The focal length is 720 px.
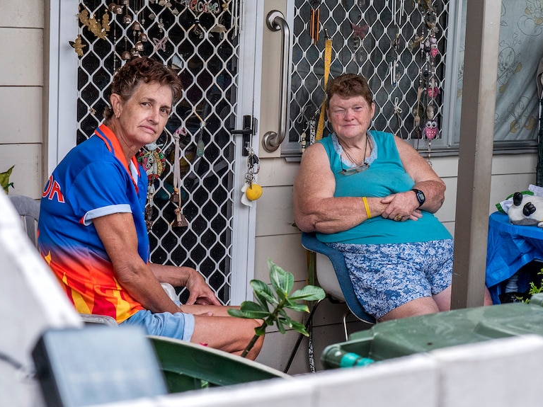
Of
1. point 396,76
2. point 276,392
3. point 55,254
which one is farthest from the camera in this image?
point 396,76

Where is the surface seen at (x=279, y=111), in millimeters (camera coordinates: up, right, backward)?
(406, 34, -3163)

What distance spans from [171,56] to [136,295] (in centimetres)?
118

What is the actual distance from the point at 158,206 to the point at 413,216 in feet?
3.58

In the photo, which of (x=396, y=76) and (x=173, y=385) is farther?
(x=396, y=76)

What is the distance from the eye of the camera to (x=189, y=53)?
3.03m

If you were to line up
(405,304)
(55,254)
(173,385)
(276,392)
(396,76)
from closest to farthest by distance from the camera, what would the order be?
1. (276,392)
2. (173,385)
3. (55,254)
4. (405,304)
5. (396,76)

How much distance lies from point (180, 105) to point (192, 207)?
451mm

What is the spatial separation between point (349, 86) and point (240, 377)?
2.10 meters

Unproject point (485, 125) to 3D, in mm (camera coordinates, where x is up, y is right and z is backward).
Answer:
(184, 506, -1705)

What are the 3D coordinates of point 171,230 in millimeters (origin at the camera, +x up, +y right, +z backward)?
(-118, -436, -3128)

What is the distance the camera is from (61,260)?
216cm

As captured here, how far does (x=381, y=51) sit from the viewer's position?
3.46 metres

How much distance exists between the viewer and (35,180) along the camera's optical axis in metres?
2.79

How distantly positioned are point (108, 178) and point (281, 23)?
132 cm

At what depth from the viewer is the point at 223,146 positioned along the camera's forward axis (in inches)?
125

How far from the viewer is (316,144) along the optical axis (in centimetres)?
317

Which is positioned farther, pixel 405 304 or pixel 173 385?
pixel 405 304

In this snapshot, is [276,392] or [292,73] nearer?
[276,392]

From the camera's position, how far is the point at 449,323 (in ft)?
3.90

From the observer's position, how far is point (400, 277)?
2.86 metres

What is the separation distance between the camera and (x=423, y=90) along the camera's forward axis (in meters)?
3.57

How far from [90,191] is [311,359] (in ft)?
5.50
